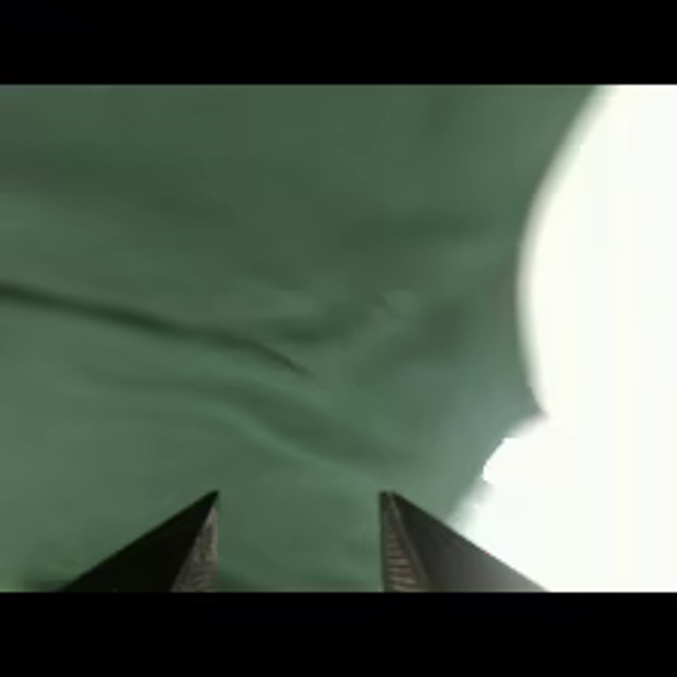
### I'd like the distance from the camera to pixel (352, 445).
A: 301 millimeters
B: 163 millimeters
A

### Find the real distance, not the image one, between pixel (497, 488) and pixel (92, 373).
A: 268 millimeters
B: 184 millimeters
B

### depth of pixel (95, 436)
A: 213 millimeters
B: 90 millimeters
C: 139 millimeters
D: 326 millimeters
D

